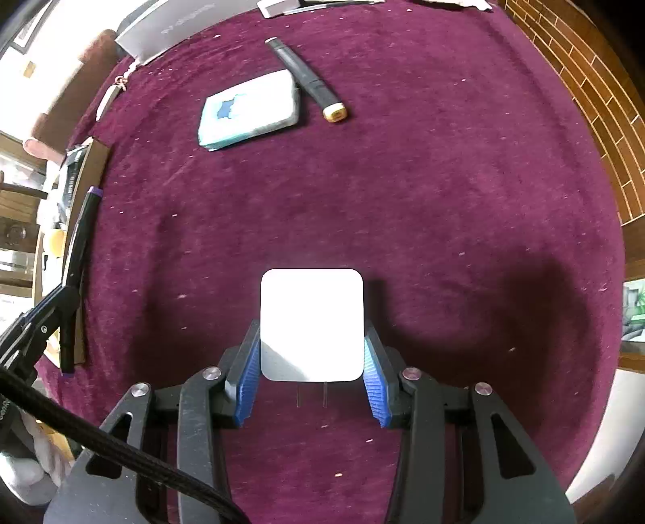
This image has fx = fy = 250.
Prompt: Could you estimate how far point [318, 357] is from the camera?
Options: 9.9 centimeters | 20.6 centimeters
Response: 9.9 centimeters

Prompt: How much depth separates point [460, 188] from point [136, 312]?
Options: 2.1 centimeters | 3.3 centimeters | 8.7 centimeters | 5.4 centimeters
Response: 5.4 centimeters

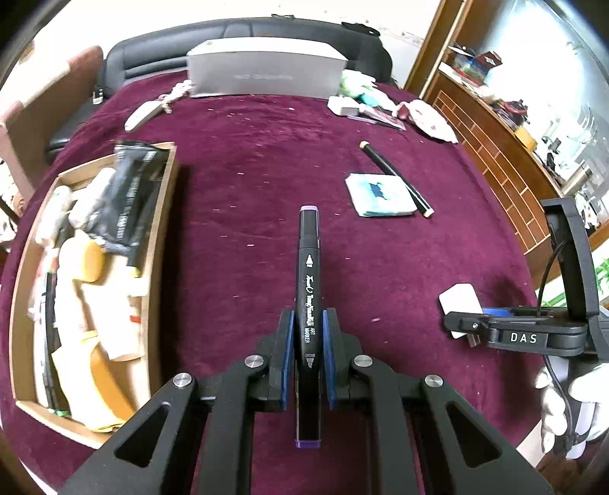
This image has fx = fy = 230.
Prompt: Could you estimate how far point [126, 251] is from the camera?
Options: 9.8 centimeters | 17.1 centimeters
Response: 17.1 centimeters

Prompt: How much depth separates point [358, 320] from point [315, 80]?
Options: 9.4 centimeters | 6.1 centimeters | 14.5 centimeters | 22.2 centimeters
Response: 14.5 centimeters

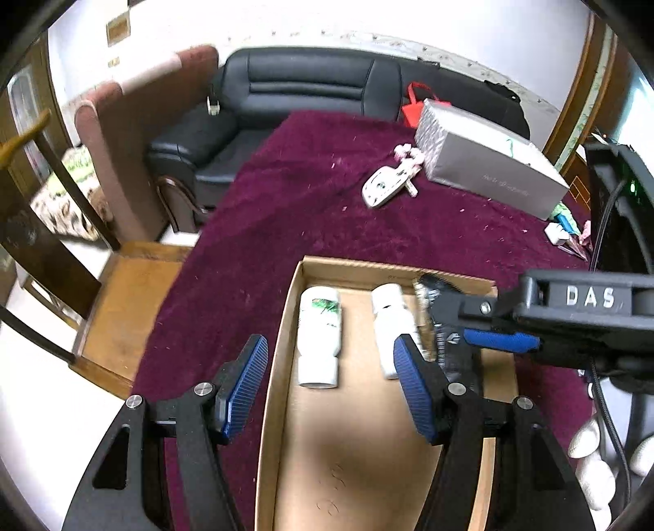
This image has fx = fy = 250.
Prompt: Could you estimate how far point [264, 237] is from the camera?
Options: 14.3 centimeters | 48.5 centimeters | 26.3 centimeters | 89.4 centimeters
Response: 26.3 centimeters

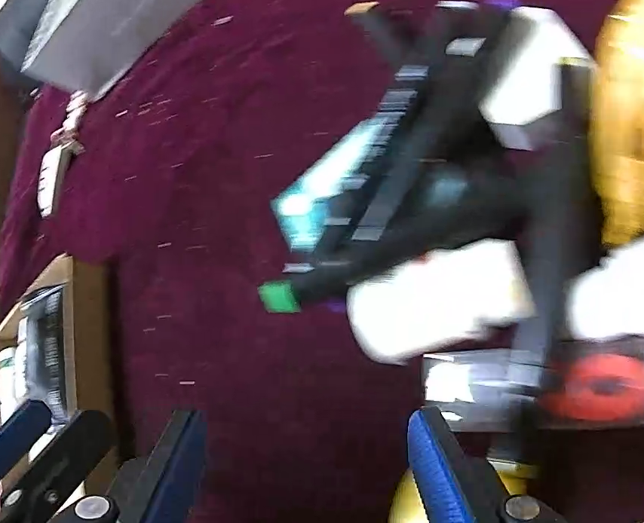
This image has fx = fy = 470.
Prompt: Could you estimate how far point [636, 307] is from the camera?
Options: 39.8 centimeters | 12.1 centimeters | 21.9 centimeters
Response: 12.1 centimeters

